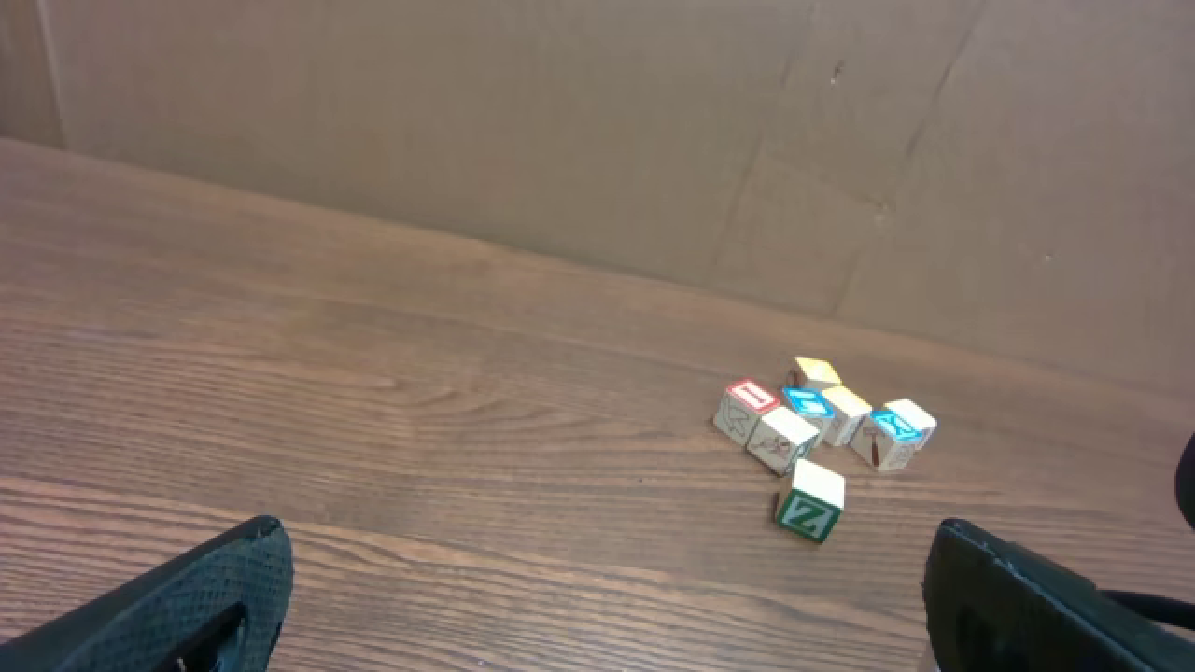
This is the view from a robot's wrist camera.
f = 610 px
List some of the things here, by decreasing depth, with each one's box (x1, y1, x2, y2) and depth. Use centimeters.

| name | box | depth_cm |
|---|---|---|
| wooden letter block | [786, 357, 842, 390] | 46.9 |
| wooden letter block | [885, 399, 937, 450] | 45.2 |
| wooden letter block | [822, 386, 872, 446] | 43.6 |
| wooden letter block | [851, 409, 922, 472] | 42.7 |
| wooden letter block | [782, 386, 835, 444] | 42.6 |
| wooden letter block | [713, 379, 780, 446] | 41.1 |
| wooden letter block | [745, 407, 820, 474] | 39.2 |
| wooden letter block | [777, 459, 846, 541] | 34.4 |

